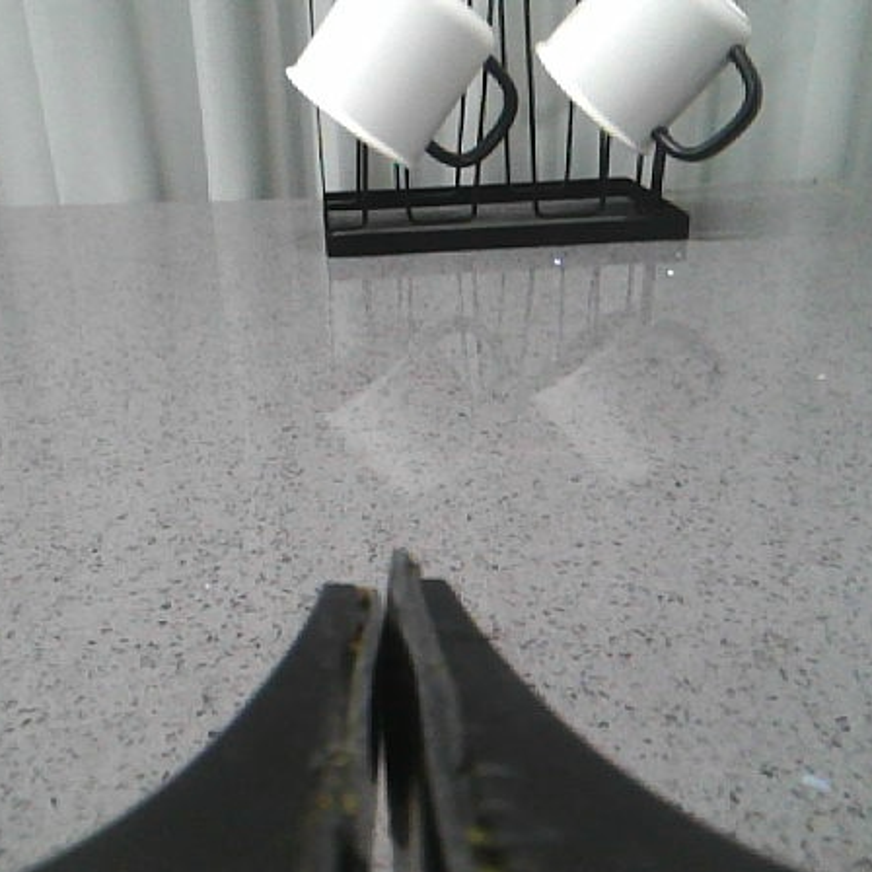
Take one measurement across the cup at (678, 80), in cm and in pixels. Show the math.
Actual size: about 11.2 cm
Endpoints: (555, 80), (760, 80)
Size in pixels = 760 - 555 = 205 px
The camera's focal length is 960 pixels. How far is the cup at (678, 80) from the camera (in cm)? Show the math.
Distance from the camera = focal length * actual size / size in pixels = 960 * 11.2 / 205 = 52.4 cm
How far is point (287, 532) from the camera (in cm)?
29.6
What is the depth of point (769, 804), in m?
0.195
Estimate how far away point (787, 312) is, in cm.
47.0
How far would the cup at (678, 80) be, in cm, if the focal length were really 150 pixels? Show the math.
Distance from the camera = focal length * actual size / size in pixels = 150 * 11.2 / 205 = 8.2 cm
